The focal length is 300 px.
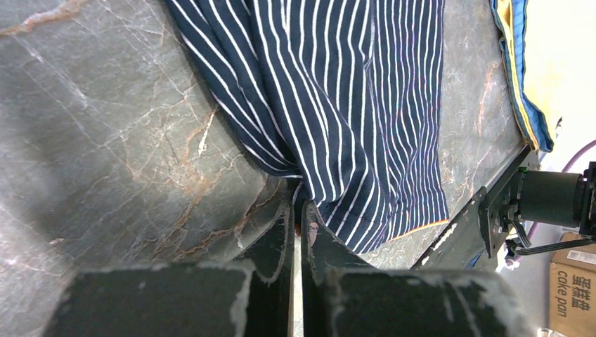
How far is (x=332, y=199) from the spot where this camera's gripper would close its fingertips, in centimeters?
1.9

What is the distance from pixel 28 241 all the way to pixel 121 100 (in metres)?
0.051

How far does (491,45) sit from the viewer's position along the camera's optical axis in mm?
315

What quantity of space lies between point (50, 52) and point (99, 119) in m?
0.022

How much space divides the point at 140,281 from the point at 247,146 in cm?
10.2

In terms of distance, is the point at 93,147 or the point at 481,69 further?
the point at 481,69

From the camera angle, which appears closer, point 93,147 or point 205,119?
point 93,147

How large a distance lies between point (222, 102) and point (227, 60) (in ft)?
0.057

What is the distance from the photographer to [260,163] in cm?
13.8

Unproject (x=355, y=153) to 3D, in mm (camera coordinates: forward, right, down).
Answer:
(164, 29, -9)

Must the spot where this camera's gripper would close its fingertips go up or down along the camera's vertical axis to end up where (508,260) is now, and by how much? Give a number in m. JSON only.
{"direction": "down", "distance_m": 0.099}

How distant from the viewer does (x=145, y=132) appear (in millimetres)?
109

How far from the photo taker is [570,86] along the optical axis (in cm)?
53.2

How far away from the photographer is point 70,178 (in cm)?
9.6

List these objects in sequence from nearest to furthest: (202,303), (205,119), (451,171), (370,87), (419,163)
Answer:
(202,303) → (205,119) → (370,87) → (419,163) → (451,171)

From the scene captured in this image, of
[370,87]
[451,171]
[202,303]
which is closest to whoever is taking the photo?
[202,303]

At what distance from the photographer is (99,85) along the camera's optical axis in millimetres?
99

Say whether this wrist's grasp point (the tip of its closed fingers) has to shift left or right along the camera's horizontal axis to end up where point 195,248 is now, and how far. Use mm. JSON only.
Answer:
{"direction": "left", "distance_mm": 42}

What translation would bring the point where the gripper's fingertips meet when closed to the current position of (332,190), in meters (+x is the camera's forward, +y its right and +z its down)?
(0.005, 0.017, -0.008)

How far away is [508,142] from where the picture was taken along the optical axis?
0.371 metres

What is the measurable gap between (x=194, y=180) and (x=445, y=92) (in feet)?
0.727

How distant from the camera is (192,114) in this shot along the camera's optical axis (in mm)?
119

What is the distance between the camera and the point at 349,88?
0.165 metres

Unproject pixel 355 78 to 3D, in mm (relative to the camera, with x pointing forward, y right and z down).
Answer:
(167, 29, -50)

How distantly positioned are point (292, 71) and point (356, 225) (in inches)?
3.47

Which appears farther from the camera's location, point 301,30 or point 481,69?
point 481,69

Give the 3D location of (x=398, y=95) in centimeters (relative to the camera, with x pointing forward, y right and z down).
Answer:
(20.1, 6.4, -4.9)
